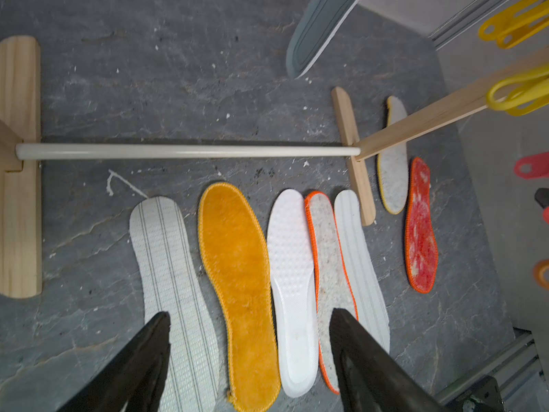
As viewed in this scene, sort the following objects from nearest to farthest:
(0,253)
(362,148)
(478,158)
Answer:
1. (0,253)
2. (362,148)
3. (478,158)

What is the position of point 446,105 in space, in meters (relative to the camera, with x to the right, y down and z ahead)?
(0.197, -0.109, 0.283)

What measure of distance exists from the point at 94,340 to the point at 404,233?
465 millimetres

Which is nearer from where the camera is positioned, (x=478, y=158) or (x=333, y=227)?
(x=333, y=227)

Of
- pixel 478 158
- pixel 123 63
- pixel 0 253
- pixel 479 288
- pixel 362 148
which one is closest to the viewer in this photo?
pixel 0 253

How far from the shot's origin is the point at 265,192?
1.011 ft

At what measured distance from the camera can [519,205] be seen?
59.8 centimetres

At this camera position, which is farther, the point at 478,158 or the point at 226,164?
the point at 478,158

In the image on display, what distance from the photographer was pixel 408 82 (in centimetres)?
54.4

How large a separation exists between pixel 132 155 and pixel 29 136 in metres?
0.084

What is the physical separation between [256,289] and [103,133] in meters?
0.229

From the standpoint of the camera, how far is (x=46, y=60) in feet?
0.676

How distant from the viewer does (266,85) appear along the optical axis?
0.341 meters

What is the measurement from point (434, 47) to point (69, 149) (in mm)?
845

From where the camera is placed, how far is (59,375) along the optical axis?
0.179 m

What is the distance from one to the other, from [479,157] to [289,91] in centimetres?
58.2

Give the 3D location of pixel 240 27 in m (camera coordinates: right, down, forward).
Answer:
(-0.053, -0.252, 0.336)

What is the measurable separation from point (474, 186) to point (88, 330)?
847 mm

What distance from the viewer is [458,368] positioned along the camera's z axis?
44.3 centimetres

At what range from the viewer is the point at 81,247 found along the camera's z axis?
0.199 metres

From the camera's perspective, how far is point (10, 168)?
170mm

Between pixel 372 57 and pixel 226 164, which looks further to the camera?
pixel 372 57

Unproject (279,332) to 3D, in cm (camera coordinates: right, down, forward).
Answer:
(0.4, 13.6, 27.2)
